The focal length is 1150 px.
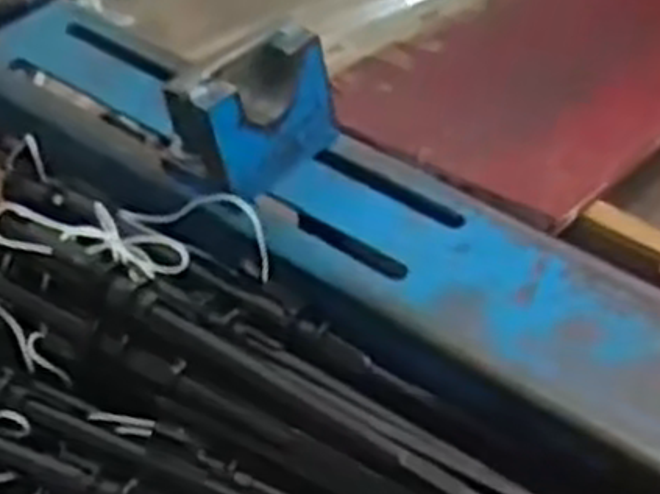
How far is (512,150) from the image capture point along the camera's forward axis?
57.5 cm

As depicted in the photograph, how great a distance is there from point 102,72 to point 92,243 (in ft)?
0.584

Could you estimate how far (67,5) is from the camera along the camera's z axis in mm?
690

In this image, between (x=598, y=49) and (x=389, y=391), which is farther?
(x=598, y=49)

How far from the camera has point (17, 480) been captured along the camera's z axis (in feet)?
1.581

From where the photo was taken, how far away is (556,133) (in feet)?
1.924

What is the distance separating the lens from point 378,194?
541mm

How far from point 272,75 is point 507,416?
0.623ft

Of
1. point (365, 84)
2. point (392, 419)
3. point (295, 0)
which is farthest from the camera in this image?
point (295, 0)

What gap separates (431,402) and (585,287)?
0.272 feet

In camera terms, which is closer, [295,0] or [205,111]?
[205,111]

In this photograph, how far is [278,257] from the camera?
0.525m

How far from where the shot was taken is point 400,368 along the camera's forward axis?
50.0 centimetres

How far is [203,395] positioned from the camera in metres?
0.486

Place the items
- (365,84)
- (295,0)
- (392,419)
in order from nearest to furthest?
1. (392,419)
2. (365,84)
3. (295,0)

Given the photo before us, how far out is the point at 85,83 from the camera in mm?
663

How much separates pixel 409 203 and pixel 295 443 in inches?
4.98

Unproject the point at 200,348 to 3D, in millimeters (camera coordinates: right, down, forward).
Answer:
(-53, 42, 485)

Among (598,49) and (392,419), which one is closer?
(392,419)

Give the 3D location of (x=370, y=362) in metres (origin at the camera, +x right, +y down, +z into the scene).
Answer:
(0.018, 0.051, 0.502)

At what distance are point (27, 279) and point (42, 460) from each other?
0.093m

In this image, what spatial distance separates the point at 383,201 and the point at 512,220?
0.200 feet

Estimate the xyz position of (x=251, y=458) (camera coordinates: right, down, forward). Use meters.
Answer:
(-0.032, 0.088, 0.477)
